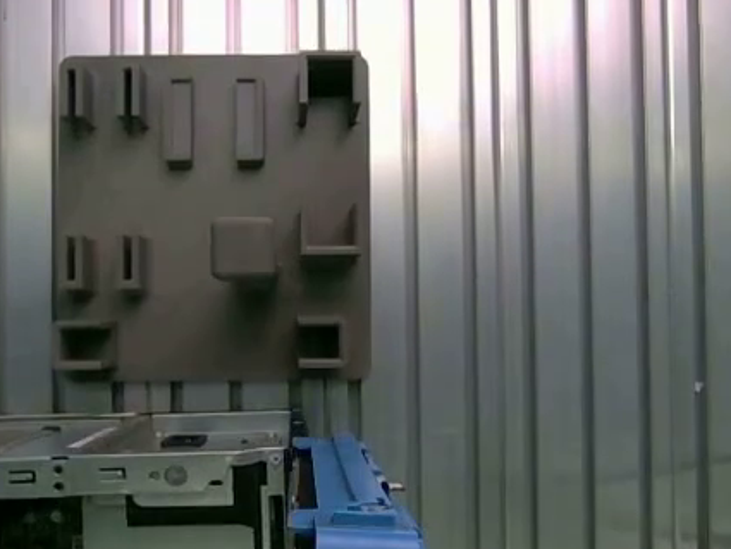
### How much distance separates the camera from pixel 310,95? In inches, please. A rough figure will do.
The camera is separated from pixel 310,95 by 18 in.

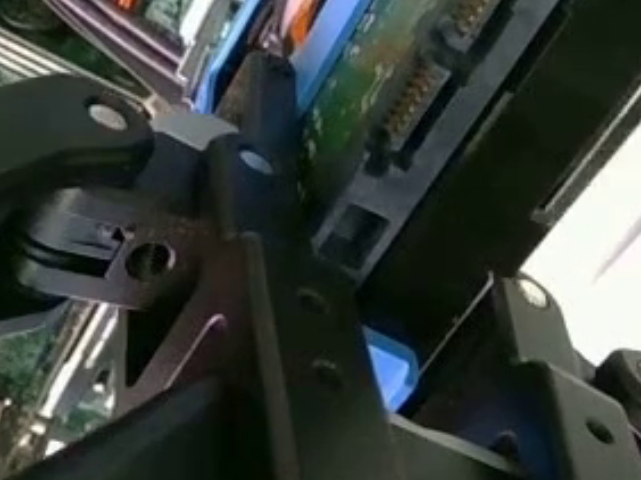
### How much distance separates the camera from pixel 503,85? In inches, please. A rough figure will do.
The camera is separated from pixel 503,85 by 5 in.

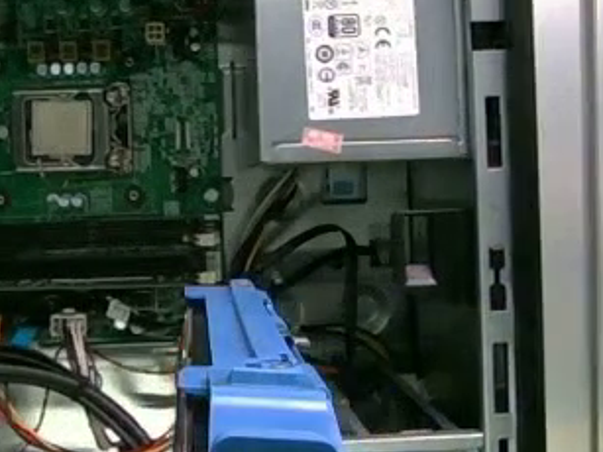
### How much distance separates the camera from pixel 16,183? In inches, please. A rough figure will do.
The camera is separated from pixel 16,183 by 16 in.

